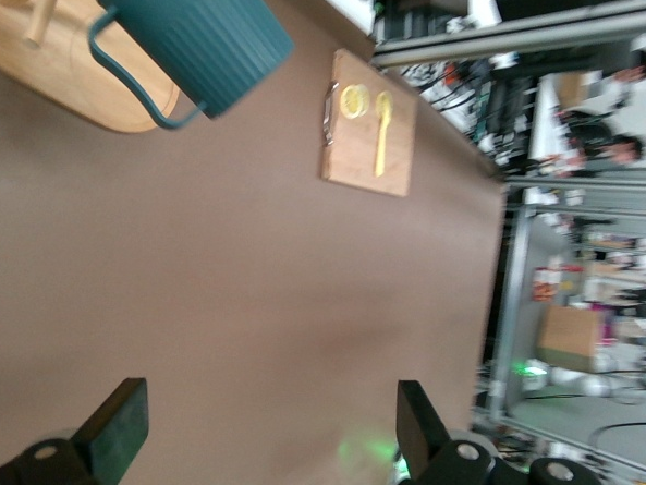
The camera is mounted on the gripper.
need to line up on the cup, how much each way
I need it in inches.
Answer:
left by 2.0, then up by 7.0
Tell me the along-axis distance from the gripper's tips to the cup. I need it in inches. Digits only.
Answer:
3.7
